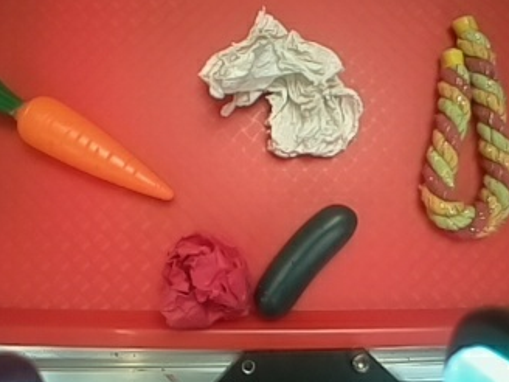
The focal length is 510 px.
the spot where the red crumpled ball seen at x=204, y=280 is: what camera-relative move (left/right, up/down, forward/back) gets the dark green pickle seen at x=308, y=258 there? [cm]
Answer:
5.2 centimeters left, then 0.7 centimeters down, then 2.2 centimeters back
Toward the dark green pickle in the image: is the tray seen at x=253, y=334 moved up or down?
Answer:
up
Look at the orange toy carrot: is the dark green pickle to its left or its right in the photo?
Answer:
right
I'm curious, is the red crumpled ball wider than 6 centimeters?
Answer:
no
To reach the tray seen at x=253, y=334, does the orange toy carrot need to go left or right, judging by the image?
Answer:
right
The dark green pickle wider than 5 centimeters?
Answer:
no
